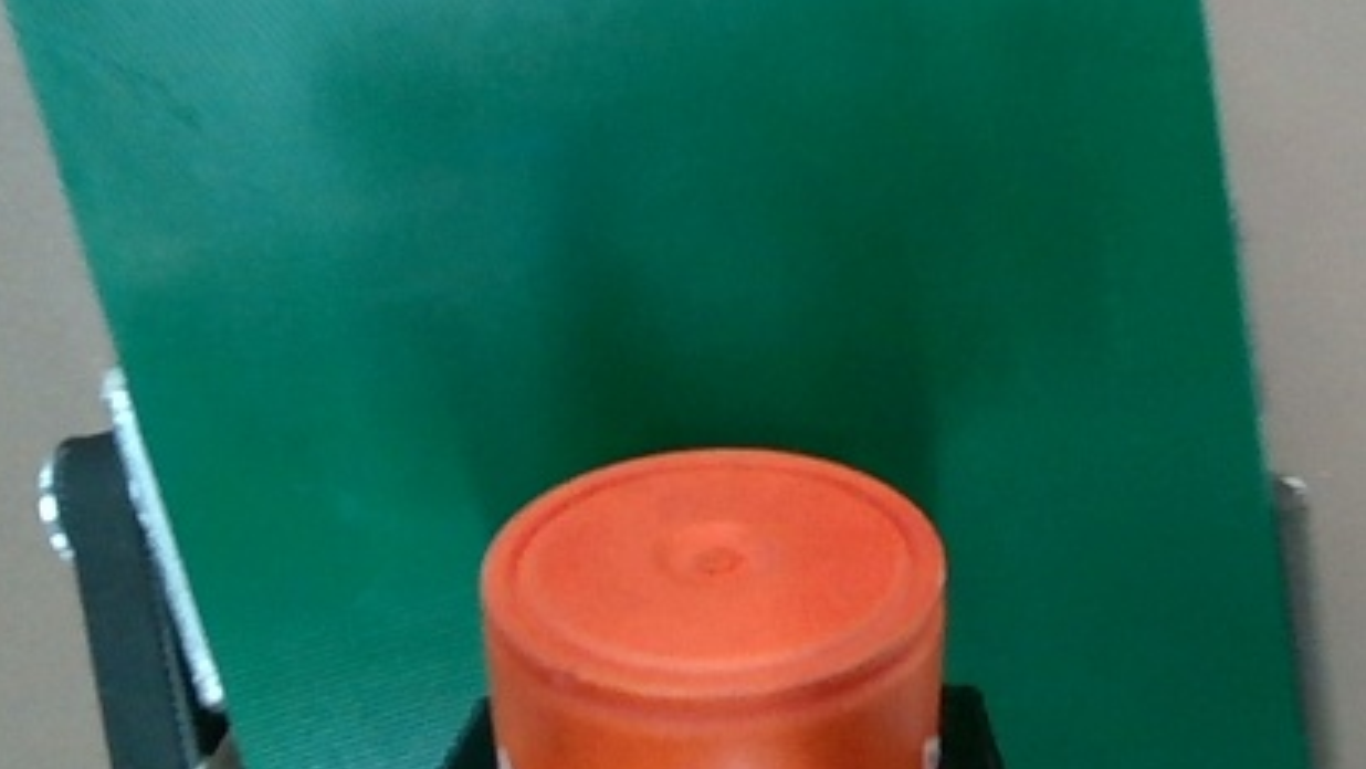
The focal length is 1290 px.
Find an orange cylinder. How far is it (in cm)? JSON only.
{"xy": [711, 621], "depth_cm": 12.0}
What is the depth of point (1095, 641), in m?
0.188
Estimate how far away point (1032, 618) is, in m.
0.186
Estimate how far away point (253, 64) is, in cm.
15.8
